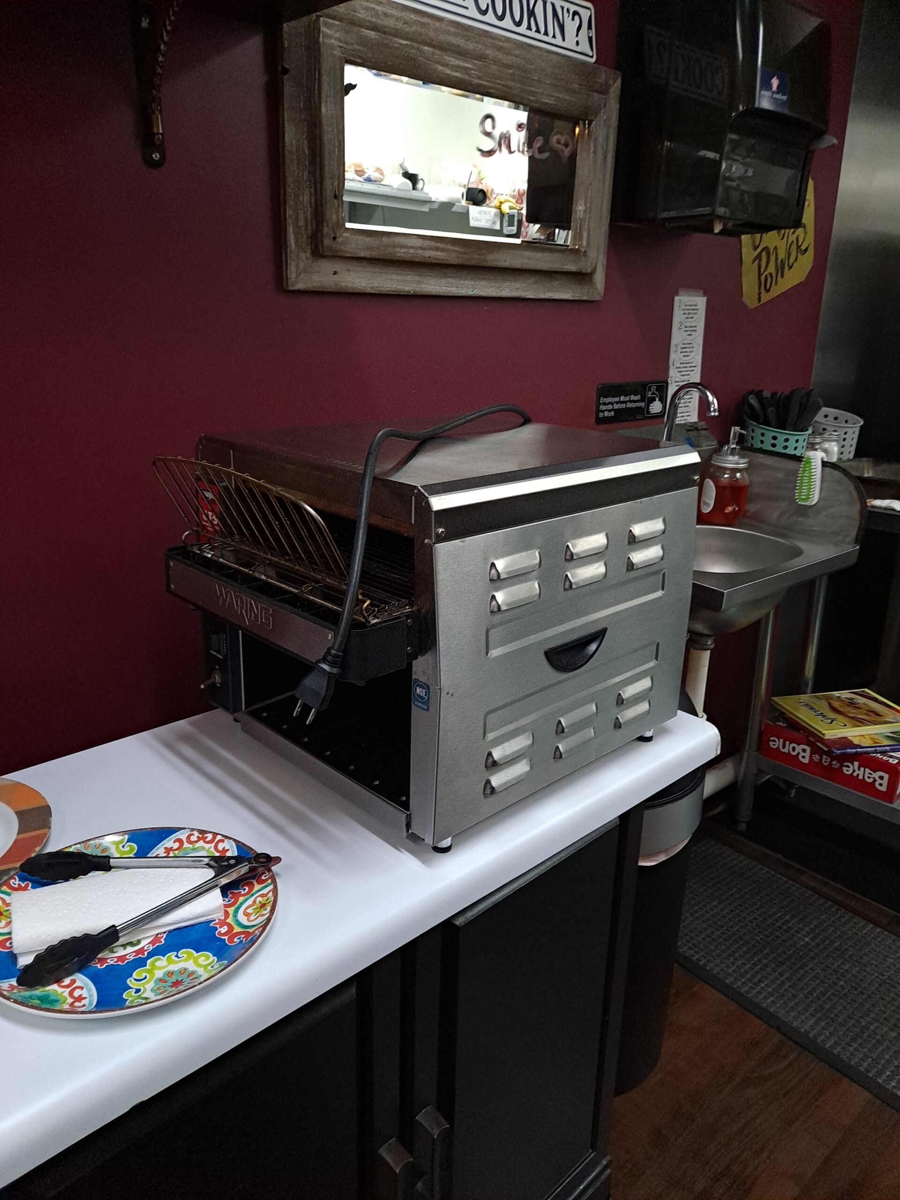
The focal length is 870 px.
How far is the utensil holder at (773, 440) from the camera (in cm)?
189.6
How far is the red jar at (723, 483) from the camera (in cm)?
183.3
